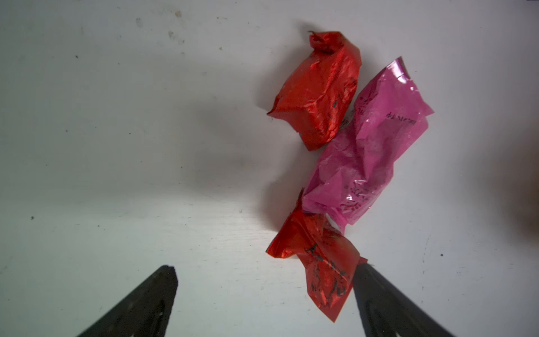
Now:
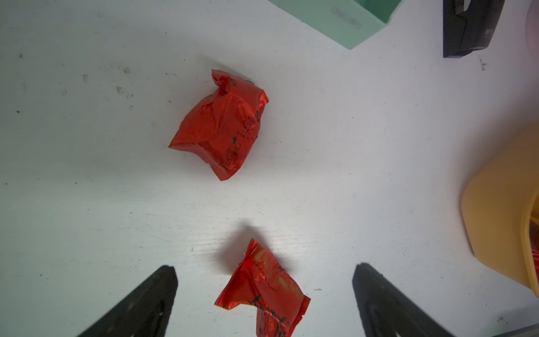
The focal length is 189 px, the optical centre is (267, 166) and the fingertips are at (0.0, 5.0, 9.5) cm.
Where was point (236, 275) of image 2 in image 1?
[286, 224]
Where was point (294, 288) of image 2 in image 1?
[350, 247]
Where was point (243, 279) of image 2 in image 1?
[295, 229]
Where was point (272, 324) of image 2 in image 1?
[328, 279]
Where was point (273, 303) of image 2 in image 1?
[331, 255]
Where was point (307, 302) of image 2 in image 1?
[363, 261]
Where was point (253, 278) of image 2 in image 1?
[306, 228]
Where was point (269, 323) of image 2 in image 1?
[325, 279]
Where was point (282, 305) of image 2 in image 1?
[339, 258]
